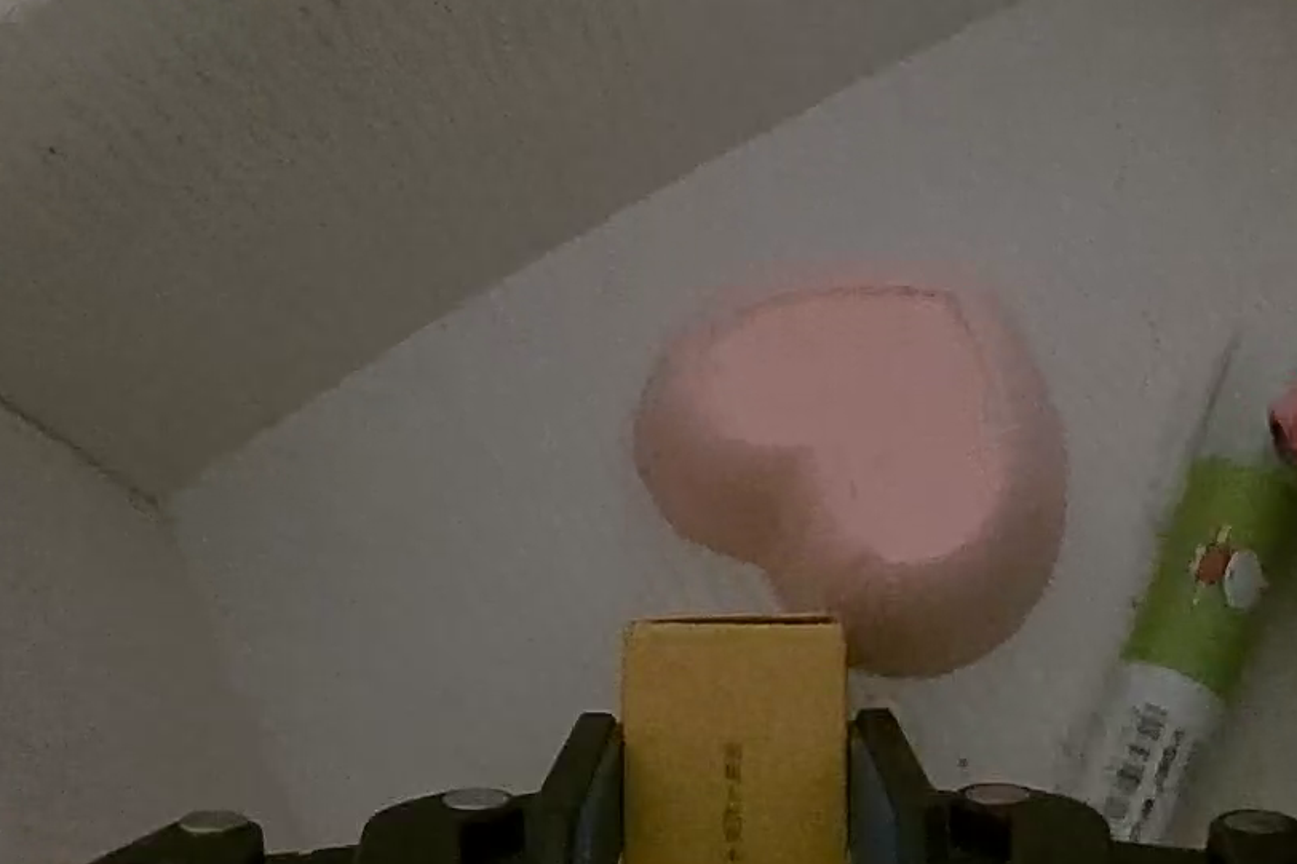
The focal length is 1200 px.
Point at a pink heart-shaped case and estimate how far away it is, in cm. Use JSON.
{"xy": [858, 479], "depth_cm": 17.6}
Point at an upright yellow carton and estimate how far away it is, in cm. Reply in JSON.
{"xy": [732, 847], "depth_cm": 14.3}
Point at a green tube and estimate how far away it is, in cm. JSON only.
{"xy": [1200, 604], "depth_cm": 16.9}
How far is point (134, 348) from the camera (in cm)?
18.0
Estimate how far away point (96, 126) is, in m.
0.14
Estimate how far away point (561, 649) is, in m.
0.20
